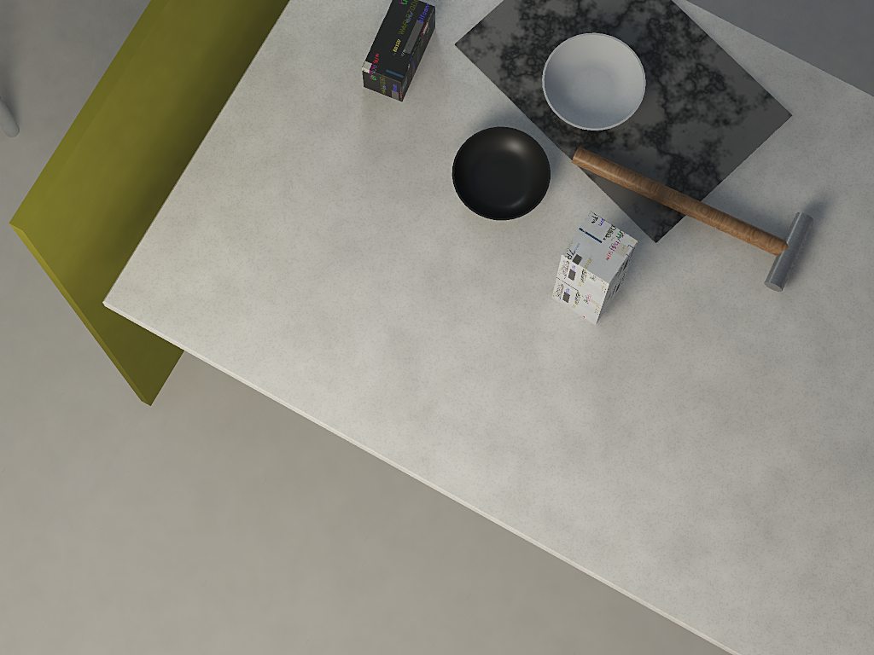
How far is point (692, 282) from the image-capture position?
8.836 ft

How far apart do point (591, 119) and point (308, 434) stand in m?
0.984

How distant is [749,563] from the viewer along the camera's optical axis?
102.47 inches

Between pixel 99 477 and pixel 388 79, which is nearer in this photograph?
pixel 388 79

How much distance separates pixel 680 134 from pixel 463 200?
0.323 meters

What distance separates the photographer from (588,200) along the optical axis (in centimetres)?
272.1

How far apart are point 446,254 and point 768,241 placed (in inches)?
17.32

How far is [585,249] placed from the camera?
247.8 cm

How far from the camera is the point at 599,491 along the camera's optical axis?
262.5 cm

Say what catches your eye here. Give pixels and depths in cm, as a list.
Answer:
- bowl (593, 81): 275.5 cm
- box (399, 48): 269.3 cm

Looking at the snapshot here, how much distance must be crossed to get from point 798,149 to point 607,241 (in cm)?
41.2

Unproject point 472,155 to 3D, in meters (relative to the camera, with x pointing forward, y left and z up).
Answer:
(2.723, -0.049, 0.239)

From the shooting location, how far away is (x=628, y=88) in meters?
2.746

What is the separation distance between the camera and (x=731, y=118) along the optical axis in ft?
9.010

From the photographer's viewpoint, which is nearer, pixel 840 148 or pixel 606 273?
pixel 606 273

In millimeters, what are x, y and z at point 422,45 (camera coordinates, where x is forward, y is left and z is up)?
(2736, 20, 393)

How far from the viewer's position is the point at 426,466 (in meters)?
2.633

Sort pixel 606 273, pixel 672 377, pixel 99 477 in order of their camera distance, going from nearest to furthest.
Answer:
pixel 606 273, pixel 672 377, pixel 99 477
